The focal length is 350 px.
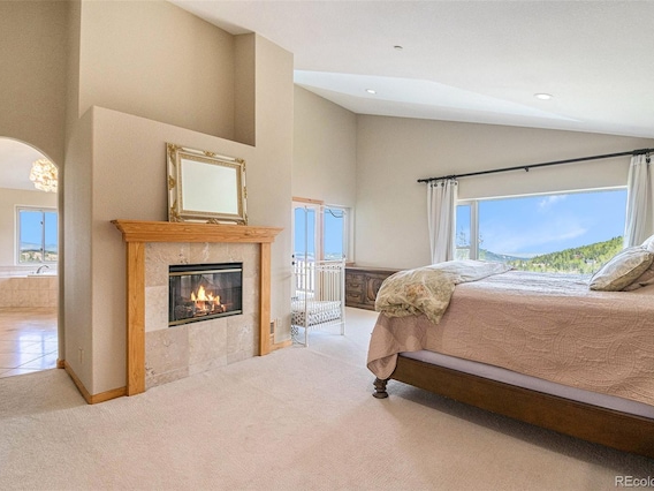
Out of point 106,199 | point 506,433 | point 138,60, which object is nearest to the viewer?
point 506,433

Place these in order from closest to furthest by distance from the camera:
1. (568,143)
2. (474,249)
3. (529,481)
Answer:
(529,481) → (568,143) → (474,249)

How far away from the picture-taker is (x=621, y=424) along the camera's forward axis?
1850mm

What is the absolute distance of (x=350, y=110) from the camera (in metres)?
7.06

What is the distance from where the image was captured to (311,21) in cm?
321

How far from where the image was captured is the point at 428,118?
6087mm

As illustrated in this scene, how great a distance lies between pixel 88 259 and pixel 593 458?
367 centimetres

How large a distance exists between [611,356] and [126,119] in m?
3.68

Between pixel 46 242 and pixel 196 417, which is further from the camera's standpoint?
pixel 46 242

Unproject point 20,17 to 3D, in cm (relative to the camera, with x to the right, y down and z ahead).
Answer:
(-281, -208, 313)

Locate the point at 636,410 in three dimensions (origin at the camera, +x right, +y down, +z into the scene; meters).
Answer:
(1.61, 0.86, 1.84)

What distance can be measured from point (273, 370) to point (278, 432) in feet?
3.68

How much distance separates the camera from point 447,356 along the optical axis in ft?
8.21

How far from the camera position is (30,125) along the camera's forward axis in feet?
10.5

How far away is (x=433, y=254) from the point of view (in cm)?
606

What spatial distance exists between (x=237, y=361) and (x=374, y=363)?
1523 millimetres

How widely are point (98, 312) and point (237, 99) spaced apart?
2.72 meters

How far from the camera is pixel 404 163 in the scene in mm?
6562

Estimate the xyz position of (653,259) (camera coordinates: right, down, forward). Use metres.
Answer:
(2.05, 0.09, 2.22)

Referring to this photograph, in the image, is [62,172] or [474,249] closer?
[62,172]

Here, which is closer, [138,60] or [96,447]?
[96,447]

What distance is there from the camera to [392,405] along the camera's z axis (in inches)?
104

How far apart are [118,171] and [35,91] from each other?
54.9 inches
